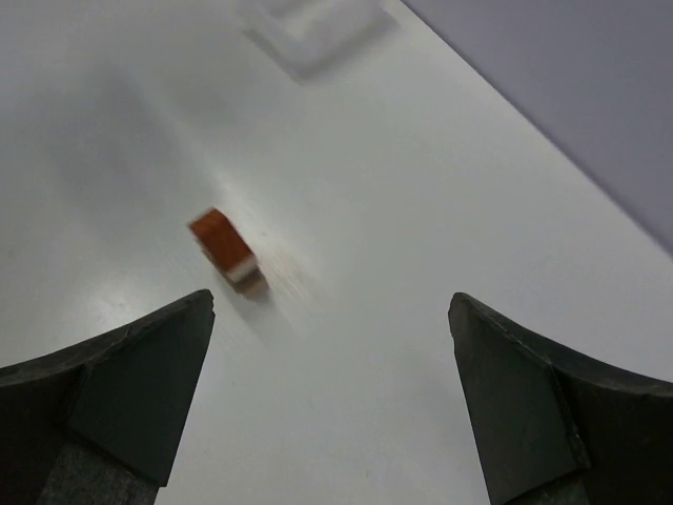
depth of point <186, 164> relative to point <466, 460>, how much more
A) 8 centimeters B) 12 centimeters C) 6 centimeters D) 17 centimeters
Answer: A
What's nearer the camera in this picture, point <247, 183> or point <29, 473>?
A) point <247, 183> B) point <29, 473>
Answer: B
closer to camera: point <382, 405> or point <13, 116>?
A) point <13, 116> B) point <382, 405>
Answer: B
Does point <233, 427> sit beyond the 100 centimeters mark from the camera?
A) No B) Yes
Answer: A
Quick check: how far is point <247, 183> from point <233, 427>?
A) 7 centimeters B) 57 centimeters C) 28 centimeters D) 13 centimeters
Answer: C
